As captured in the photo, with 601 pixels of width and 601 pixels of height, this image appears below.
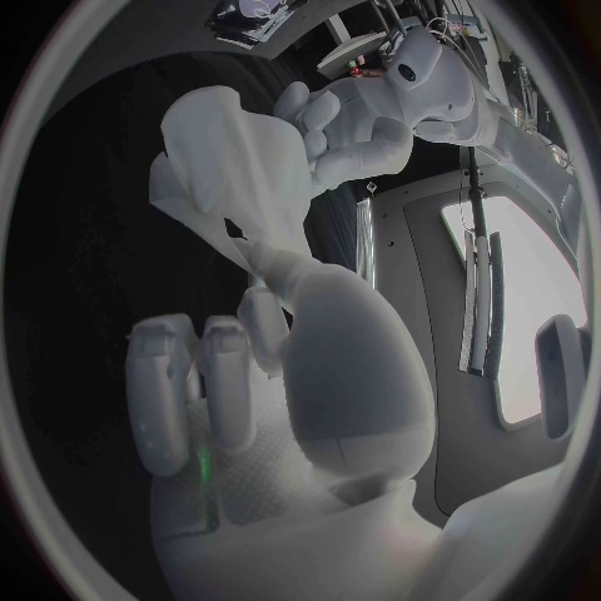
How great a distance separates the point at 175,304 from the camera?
423 millimetres
